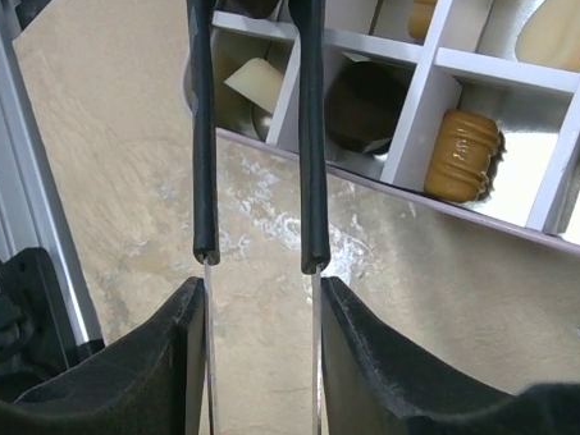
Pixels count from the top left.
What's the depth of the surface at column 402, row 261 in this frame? The camera is 22.8 centimeters from the surface at column 402, row 261.
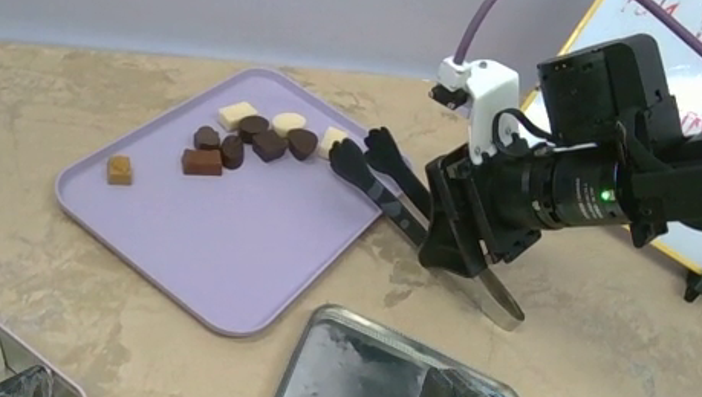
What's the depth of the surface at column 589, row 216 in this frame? The camera is 46.2 centimeters from the surface at column 589, row 216.
